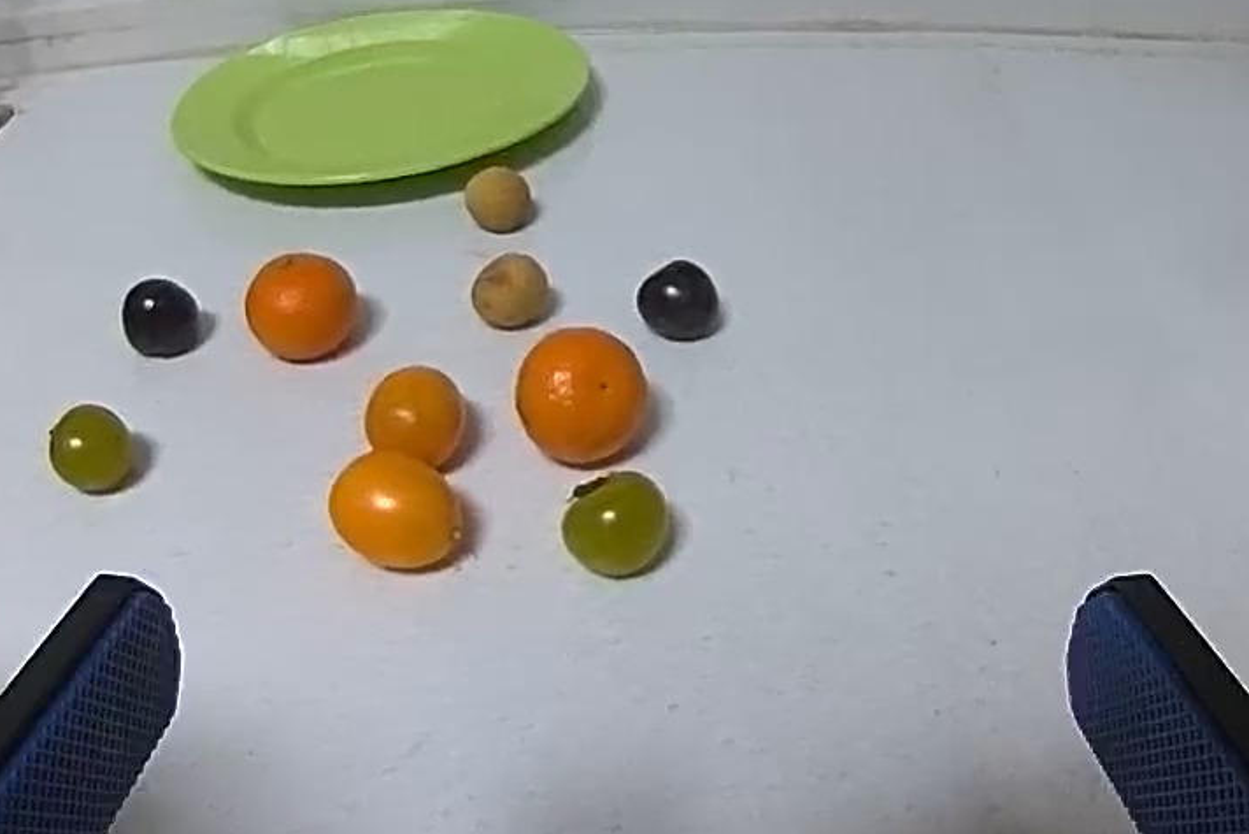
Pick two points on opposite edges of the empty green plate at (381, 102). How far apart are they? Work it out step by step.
Real span ≈ 21.6 cm
Edges: (173, 144), (592, 65)
Apparent span = √((592 - 173)² + (144 - 65)²) = 426 px
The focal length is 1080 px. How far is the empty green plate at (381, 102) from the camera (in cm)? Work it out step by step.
Depth = focal length × real span / apparent span = 1080 × 21.6 / 426 = 54.8 cm
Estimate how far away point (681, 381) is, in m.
0.362
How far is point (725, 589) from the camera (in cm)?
28.2
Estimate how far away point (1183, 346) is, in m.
0.364
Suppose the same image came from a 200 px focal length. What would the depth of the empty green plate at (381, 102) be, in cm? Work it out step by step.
Depth = focal length × real span / apparent span = 200 × 21.6 / 426 = 10.1 cm
